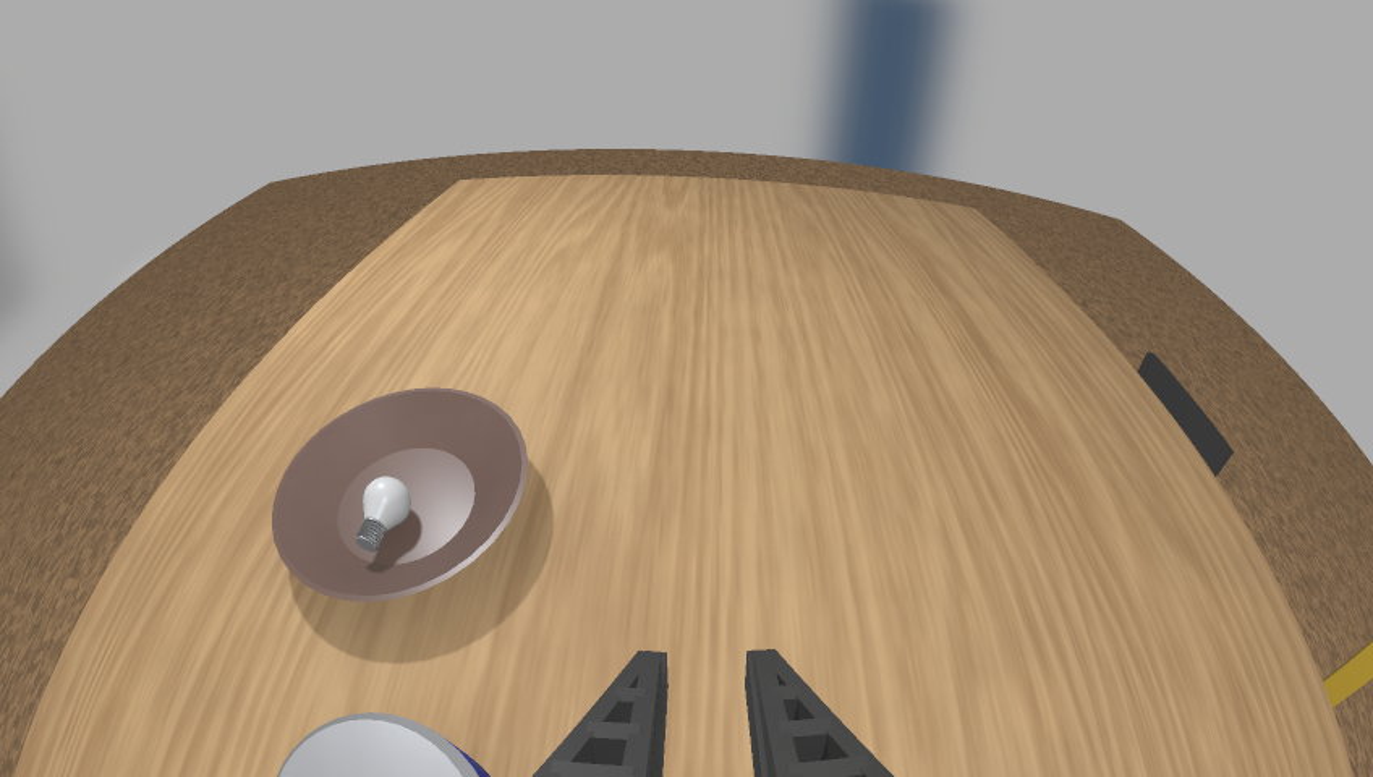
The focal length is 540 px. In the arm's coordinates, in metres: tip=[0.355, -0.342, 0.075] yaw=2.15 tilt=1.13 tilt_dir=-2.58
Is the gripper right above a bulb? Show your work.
Bulb: pixel (382, 510)
Spot straight below the gripper: (687, 770)
Offset right in the image ≈ -0.143 m
Offset up in the image ≈ 0.094 m
Image right, in the arm's axes = (cos(yaw), sin(yaw)) = (cos(2.15), sin(2.15)) = (-0.547, 0.837)
Image up, in the arm's axes = (-sin(yaw), cos(yaw)) = (-0.837, -0.547)
Move = offset right × image right + offset up × image up = -0.143 × (-0.547, 0.837) + 0.094 × (-0.837, -0.547) = (0.000, -0.171) m
Target = tip + move = (0.355, -0.342) + (0.000, -0.171) = (0.355, -0.513) m
Distance to move = √(0.000² + (-0.171)²) = 0.171 m
Lined up (within 0.02 m)? 0.171 ≥ 0.02, so no
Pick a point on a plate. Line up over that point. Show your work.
Plate: pixel (442, 476)
Spot straight below the gripper: (687, 770)
Offset right in the image ≈ -0.131 m
Offset up in the image ≈ 0.134 m
Image right, in the arm's axes = (cos(yaw), sin(yaw)) = (cos(2.15), sin(2.15)) = (-0.547, 0.837)
Image up, in the arm's axes = (-sin(yaw), cos(yaw)) = (-0.837, -0.547)
Move = offset right × image right + offset up × image up = -0.131 × (-0.547, 0.837) + 0.134 × (-0.837, -0.547) = (-0.041, -0.183) m
Target = tip + move = (0.355, -0.342) + (-0.041, -0.183) = (0.314, -0.525) m
Distance to move = √((-0.041)² + (-0.183)²) = 0.188 m
Already lined up (within 0.02 m)? 0.188 ≥ 0.02, so no
